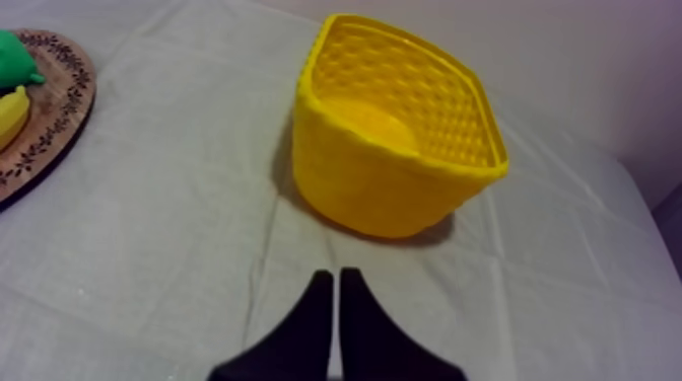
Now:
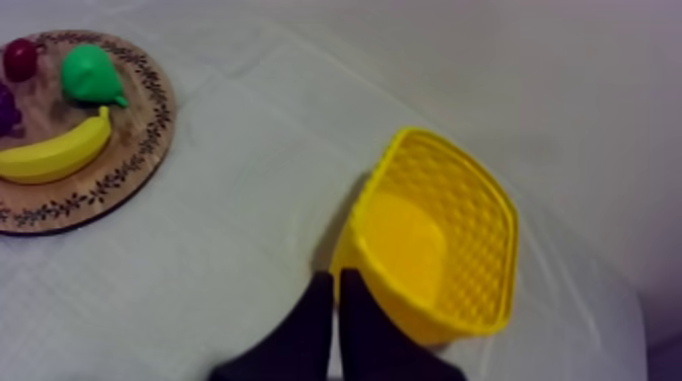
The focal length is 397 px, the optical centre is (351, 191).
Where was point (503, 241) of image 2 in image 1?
[471, 104]
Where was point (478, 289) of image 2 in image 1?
[462, 155]
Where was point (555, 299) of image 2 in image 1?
[543, 172]
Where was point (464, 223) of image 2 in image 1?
[424, 106]
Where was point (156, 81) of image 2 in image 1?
[70, 53]
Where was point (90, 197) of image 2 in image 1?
[17, 169]
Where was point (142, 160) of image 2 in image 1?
[66, 121]
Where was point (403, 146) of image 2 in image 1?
[335, 38]
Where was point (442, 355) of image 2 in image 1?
[450, 242]
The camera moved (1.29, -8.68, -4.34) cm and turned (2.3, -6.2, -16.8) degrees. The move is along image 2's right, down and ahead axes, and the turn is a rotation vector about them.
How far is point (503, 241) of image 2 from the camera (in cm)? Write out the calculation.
Same point in image 1: (471, 104)
Lens distortion: too large to triangulate
Depth ≈ 42.3 cm
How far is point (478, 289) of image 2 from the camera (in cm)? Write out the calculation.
Same point in image 1: (462, 155)
Lens distortion: too large to triangulate
Depth ≈ 40.2 cm
